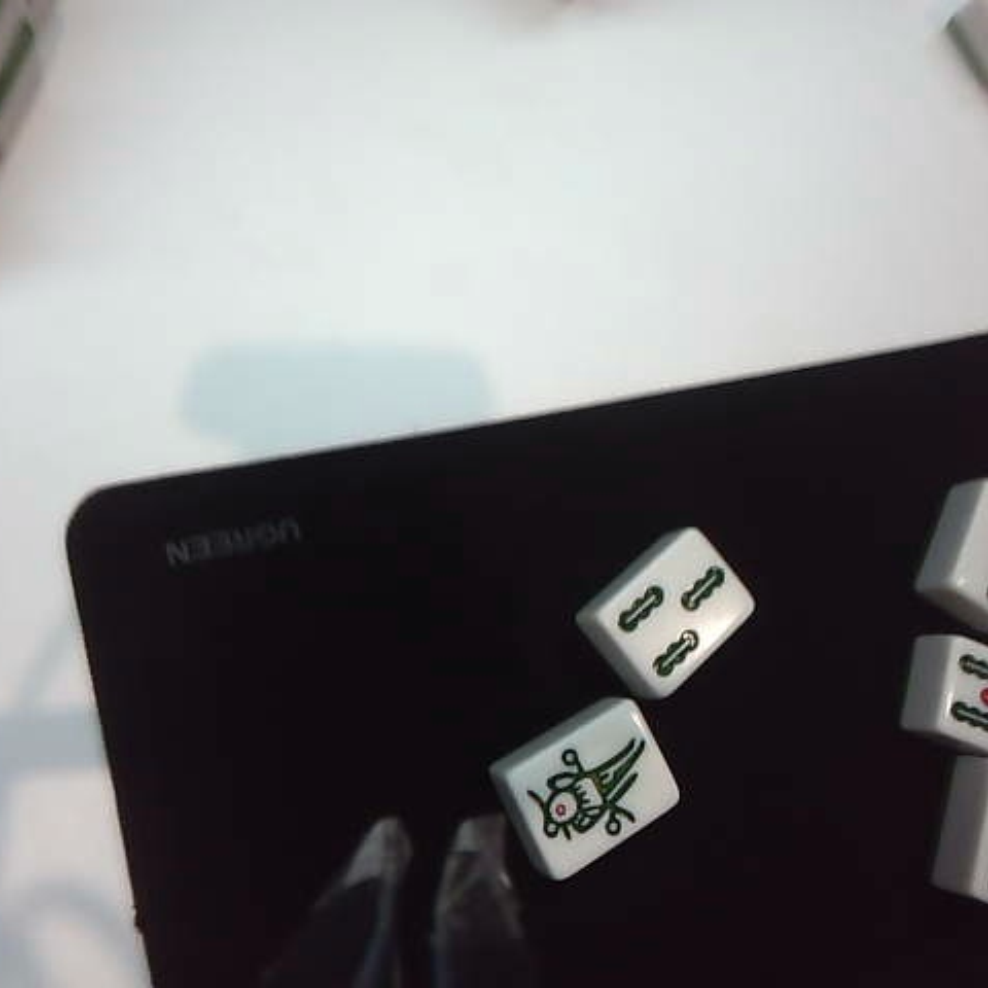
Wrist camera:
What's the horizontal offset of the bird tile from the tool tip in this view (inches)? Right by 1.1 inches
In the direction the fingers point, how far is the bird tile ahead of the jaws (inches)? 4.7 inches
